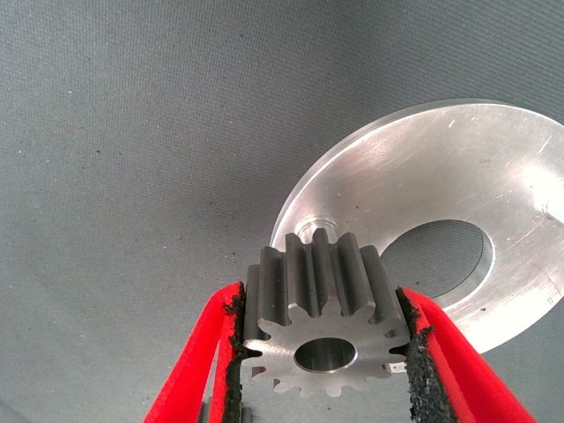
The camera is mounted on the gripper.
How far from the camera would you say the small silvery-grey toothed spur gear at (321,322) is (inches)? ~3.0 in
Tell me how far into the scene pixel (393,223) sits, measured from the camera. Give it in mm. ~130 mm
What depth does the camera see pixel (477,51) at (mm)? ~107 mm
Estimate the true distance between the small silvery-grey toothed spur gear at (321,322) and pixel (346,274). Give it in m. ~0.013 m
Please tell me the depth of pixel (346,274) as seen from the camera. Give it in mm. ~82 mm
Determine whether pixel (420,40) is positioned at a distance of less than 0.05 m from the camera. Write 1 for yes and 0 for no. 0
